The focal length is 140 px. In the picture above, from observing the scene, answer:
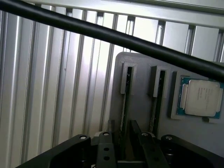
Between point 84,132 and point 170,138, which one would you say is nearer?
point 170,138

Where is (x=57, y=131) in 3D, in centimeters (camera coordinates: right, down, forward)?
(-7.3, 6.2, 18.5)

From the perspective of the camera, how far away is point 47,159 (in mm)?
76

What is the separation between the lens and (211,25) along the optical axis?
0.17m

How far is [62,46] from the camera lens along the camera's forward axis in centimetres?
17.8

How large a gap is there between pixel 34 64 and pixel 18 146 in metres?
0.12

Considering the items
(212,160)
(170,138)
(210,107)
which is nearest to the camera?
(212,160)

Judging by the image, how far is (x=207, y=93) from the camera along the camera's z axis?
0.523 feet

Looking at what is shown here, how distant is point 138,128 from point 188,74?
3.68 inches

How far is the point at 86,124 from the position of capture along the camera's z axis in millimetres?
185

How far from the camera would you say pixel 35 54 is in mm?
179

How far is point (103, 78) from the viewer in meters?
0.18

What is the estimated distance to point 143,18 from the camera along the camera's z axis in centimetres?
17.5

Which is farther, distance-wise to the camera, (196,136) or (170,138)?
(196,136)

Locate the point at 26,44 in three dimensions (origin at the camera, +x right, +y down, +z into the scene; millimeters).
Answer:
(-111, -54, 177)

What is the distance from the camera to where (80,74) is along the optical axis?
18.0cm

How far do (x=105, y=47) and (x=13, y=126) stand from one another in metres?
0.16

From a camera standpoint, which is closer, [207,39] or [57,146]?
[57,146]

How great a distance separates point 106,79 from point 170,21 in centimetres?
11.1

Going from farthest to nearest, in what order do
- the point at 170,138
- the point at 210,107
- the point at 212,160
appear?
the point at 210,107 > the point at 170,138 > the point at 212,160

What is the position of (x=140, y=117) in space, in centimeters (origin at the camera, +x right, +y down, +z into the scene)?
(3.7, 4.1, 17.5)

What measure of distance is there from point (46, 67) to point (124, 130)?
12.9 centimetres

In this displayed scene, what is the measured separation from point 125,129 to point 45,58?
5.38 inches
